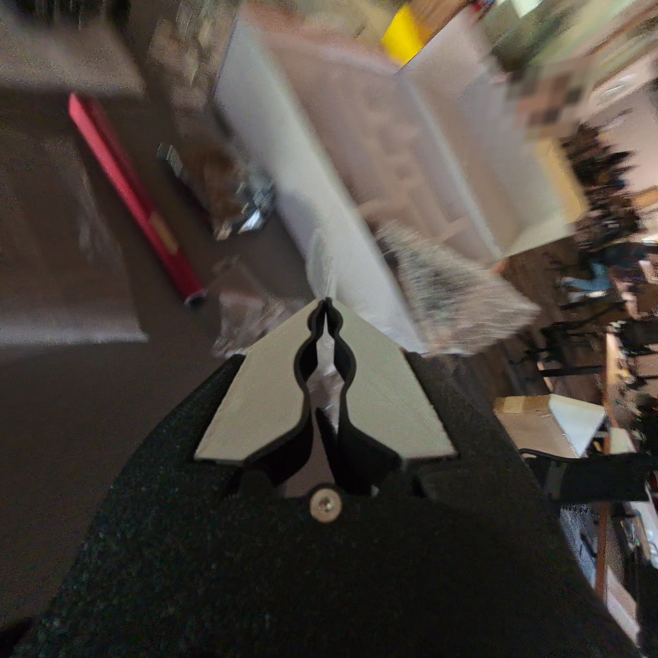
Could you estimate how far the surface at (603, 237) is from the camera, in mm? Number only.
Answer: 4930
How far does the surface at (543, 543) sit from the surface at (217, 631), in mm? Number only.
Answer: 55
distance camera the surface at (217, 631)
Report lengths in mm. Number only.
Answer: 38
